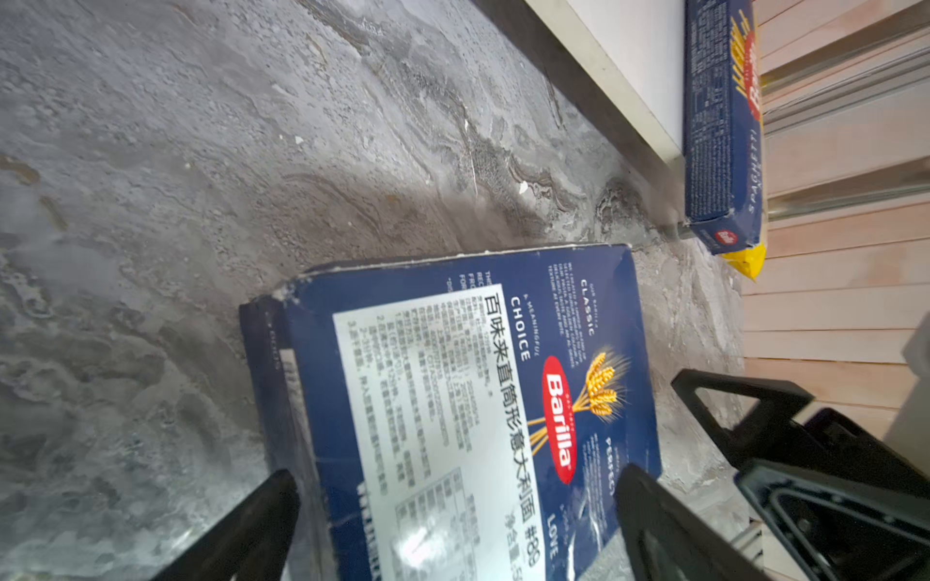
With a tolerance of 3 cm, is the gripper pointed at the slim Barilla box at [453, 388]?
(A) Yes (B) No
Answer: A
